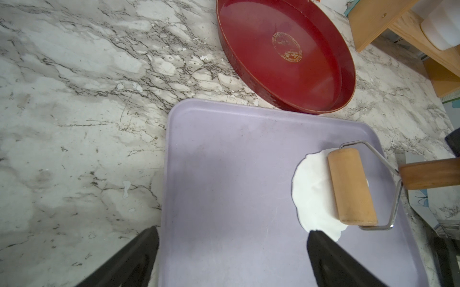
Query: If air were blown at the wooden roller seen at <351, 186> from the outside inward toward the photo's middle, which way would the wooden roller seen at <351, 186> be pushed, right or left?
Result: Left.
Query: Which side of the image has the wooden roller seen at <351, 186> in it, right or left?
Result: Right.
